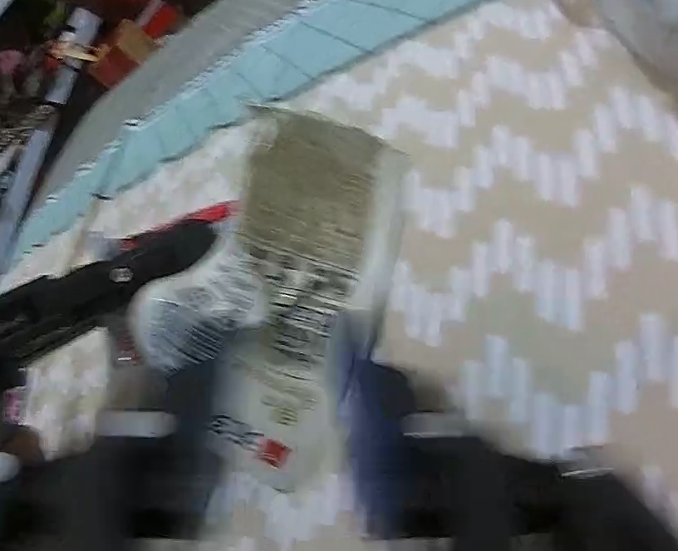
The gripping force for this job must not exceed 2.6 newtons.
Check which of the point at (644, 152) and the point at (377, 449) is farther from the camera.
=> The point at (644, 152)
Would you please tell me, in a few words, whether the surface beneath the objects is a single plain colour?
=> No, it's patterned.
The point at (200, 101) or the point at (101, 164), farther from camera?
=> The point at (101, 164)
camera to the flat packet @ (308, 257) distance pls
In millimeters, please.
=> Around 163 mm
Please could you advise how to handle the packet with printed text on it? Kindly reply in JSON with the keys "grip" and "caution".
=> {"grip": "Hold it gently by its two long sides", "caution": "Avoid squeezing hard, as the packet could crumple or tear"}
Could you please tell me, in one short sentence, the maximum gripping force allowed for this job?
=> The maximum gripping force allowed is 2.6 newtons.
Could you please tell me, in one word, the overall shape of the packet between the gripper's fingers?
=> Rectangular
